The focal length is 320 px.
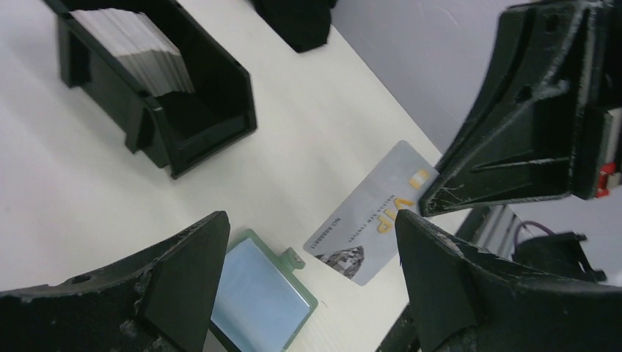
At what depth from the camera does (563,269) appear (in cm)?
35.3

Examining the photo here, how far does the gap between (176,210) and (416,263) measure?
0.806ft

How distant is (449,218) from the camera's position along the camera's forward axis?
21.10 inches

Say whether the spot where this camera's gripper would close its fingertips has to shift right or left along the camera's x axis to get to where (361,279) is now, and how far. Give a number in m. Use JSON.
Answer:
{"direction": "right", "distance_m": 0.031}

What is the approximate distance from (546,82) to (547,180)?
0.194ft

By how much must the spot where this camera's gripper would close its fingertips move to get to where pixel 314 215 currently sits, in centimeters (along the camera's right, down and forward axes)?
(0.0, 2.7, 23.3)

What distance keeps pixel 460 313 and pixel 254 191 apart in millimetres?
293

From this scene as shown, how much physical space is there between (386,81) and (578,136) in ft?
2.014

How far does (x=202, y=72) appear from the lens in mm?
352

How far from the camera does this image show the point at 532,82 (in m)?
0.154

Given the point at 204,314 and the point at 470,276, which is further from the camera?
the point at 204,314

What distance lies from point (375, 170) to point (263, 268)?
0.176 metres

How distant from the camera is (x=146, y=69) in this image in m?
0.297

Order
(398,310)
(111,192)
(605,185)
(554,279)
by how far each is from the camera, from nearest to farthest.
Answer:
(554,279)
(605,185)
(111,192)
(398,310)

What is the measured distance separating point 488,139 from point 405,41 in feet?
1.988

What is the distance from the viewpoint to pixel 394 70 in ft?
2.399

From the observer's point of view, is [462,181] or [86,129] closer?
[462,181]

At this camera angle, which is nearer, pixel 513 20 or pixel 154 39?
pixel 513 20

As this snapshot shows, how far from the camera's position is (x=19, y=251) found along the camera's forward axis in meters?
0.221

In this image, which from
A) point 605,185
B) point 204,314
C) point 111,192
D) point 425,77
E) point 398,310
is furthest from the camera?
point 425,77

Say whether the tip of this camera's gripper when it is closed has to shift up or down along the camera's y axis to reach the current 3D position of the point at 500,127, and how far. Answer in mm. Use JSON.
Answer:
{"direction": "up", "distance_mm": 44}

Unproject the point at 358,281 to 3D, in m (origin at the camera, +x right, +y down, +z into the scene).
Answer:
(0.027, 0.068, 0.204)

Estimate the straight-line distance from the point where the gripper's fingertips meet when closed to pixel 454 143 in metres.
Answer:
0.097

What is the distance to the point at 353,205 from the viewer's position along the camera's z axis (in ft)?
0.599

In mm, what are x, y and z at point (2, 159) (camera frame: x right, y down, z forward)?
(-244, -14, 245)

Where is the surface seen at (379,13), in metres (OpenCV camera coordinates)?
(0.142, -0.367, 0.707)

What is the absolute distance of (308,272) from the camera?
33.6 centimetres
